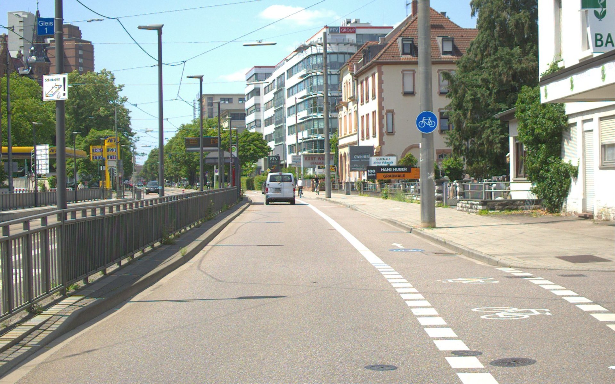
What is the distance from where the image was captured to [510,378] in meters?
8.15

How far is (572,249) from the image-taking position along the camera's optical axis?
2036cm

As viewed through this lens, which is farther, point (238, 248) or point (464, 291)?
point (238, 248)

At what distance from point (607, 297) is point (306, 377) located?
5.56m

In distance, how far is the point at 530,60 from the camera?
5482 cm

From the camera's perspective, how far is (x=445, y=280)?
1516 centimetres

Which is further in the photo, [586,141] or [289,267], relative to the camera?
[586,141]

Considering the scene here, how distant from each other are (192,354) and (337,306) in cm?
349

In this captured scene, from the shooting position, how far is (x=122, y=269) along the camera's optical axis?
15947mm

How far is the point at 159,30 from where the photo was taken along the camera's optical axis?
23945 millimetres

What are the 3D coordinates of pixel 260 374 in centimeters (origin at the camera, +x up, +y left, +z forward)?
(-139, 34, 823)

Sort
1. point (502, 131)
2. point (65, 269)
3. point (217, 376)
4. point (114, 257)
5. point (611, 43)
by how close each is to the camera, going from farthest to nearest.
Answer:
1. point (502, 131)
2. point (611, 43)
3. point (114, 257)
4. point (65, 269)
5. point (217, 376)

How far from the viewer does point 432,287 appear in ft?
46.7

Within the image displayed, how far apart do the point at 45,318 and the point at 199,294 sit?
3.33 m

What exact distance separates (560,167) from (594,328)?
23.7 metres

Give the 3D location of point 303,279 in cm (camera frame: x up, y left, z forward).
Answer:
(-129, 3, 1554)

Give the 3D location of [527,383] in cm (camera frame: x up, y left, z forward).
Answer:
(-141, -161, 797)

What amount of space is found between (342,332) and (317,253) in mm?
11736

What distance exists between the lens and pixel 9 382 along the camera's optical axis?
309 inches

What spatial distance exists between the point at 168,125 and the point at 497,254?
8.07m

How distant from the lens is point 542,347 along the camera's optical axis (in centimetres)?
941

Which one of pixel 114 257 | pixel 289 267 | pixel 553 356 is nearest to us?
pixel 553 356

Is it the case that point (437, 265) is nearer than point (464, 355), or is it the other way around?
point (464, 355)
